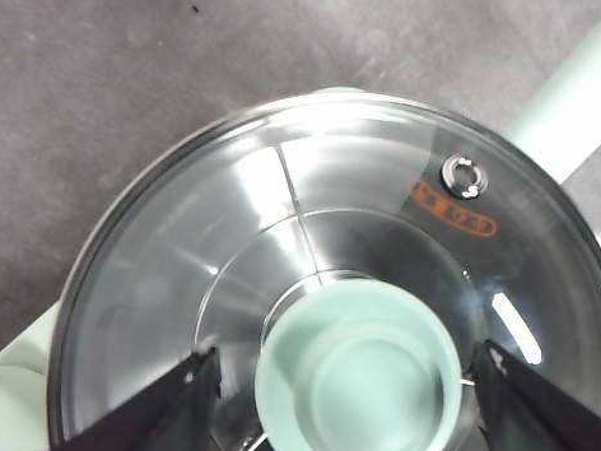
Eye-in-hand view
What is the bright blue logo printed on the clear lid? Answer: The marking printed on the lid is orange-red, not bright blue.
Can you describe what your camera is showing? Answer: I'm looking down at a round, clear lid with a metal rim and a pale green knob, with dark gripper fingers at the bottom on either side of the knob.
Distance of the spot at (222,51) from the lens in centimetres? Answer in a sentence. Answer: From the lens, the spot at (222,51) is about 32.1 centimeters away.
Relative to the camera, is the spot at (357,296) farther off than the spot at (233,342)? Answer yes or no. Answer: no
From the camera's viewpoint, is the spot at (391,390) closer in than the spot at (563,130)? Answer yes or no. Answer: yes
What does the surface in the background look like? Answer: It is a mottled grey surface.
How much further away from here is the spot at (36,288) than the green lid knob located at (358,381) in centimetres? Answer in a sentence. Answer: Along the optical axis, the spot at (36,288) is offset behind the green lid knob located at (358,381) by 19.2 centimeters.
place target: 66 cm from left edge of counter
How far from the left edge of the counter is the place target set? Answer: The place target is set at 66 cm from the left edge of the counter.
